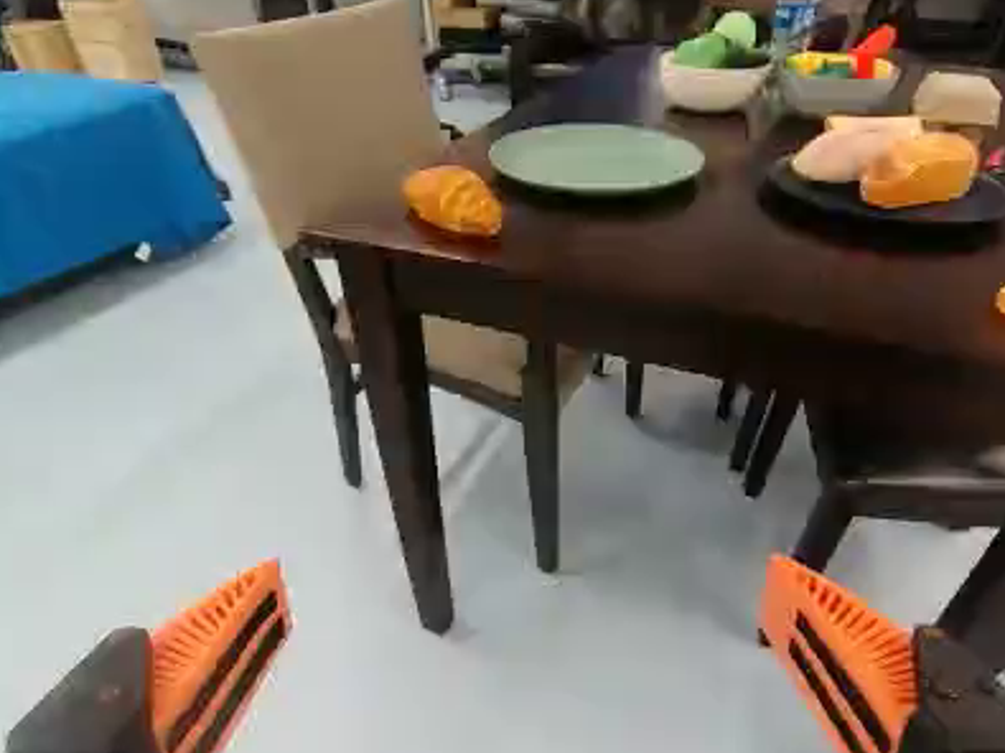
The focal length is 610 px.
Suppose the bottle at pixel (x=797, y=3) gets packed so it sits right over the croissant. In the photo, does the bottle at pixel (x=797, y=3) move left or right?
left
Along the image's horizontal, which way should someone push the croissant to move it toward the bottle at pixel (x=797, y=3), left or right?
right
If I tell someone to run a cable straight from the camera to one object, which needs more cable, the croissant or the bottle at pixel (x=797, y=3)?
the bottle
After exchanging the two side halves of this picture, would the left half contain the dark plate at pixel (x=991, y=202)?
yes
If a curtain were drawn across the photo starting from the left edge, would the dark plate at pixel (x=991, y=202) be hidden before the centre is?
no
